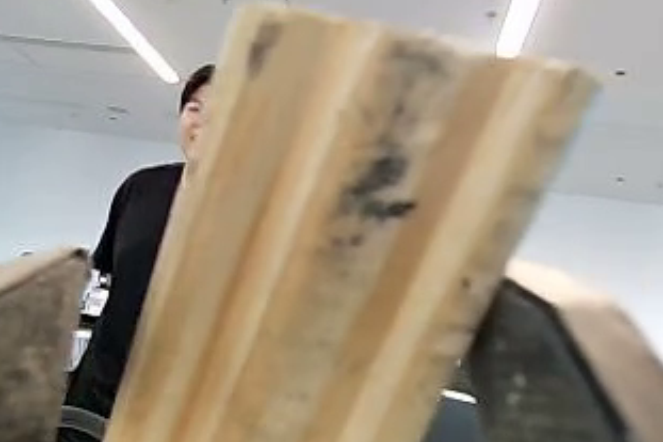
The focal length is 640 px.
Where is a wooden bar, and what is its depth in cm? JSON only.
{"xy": [367, 180], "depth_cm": 7.4}
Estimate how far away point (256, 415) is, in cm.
8.4
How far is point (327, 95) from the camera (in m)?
0.07
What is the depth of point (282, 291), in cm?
7.9
